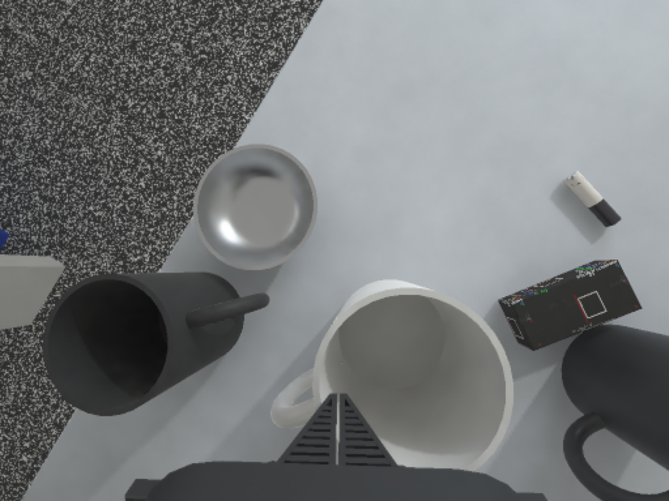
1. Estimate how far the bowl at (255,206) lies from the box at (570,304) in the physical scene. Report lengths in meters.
My estimate is 0.232 meters.
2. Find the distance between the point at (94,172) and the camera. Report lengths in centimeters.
Its depth is about 118.6 centimeters.
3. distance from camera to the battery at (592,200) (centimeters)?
The camera is 22.7 centimeters from the battery at (592,200).
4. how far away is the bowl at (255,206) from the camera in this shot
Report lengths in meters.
About 0.257 meters from the camera.
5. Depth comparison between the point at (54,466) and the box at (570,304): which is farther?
Looks like the point at (54,466).
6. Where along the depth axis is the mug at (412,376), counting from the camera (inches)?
9.4 inches, roughly.
